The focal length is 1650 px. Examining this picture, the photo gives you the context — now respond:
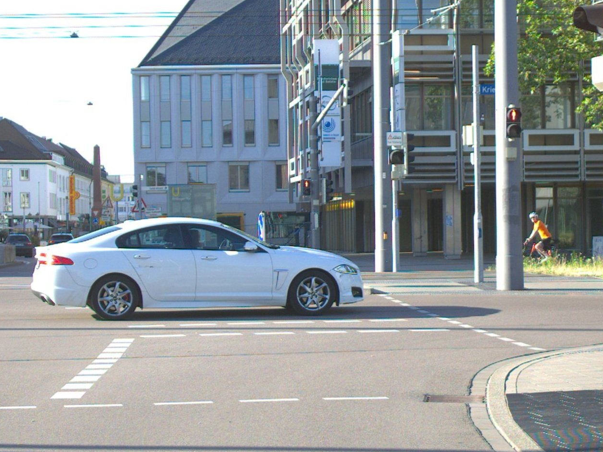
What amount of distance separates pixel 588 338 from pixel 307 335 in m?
3.46

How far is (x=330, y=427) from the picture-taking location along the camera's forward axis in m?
11.8

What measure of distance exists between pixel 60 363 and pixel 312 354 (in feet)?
9.09

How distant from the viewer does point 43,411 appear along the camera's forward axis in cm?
1275

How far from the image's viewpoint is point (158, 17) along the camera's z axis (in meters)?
34.1

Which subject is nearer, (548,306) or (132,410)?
(132,410)

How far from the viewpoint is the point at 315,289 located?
79.1 feet

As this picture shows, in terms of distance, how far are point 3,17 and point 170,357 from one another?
17.5 metres

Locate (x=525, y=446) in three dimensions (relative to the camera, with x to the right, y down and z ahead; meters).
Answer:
(1.48, 1.45, 10.92)

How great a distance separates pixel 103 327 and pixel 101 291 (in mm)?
1542

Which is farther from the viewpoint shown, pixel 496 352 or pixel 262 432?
pixel 496 352

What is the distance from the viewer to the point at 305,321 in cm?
2294

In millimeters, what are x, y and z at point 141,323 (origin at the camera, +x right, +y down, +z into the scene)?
(-2226, 1344, 22992)

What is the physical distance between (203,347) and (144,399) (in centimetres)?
551

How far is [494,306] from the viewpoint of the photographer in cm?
2538

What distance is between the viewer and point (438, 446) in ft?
35.5

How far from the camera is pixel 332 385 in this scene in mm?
14645

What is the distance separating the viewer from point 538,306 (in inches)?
1001

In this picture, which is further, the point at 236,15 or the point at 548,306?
the point at 236,15

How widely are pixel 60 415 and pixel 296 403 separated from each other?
1958mm

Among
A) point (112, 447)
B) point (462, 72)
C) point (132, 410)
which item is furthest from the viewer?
point (462, 72)

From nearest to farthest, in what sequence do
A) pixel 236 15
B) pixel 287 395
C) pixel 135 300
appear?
pixel 287 395 < pixel 135 300 < pixel 236 15

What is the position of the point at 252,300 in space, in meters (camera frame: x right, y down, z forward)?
(-0.72, 1.08, 24.01)
